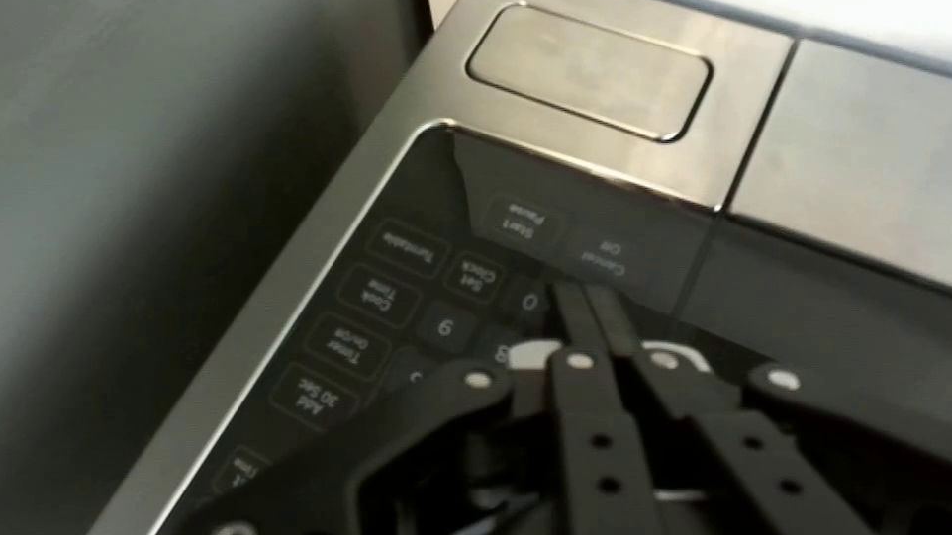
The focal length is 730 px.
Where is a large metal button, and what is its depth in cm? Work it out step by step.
Pixel: (588, 71)
Edge pixels: (486, 34), (697, 104)
Size in the image = √((697 − 486)² + (104 − 34)²) = 222 px
Actual size ≈ 6.3 cm
Depth = focal length × actual size ÷ size in the image = 730 × 6.3 ÷ 222 = 20.7 cm
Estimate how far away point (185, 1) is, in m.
0.210
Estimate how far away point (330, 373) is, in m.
0.174
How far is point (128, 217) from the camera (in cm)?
23.0
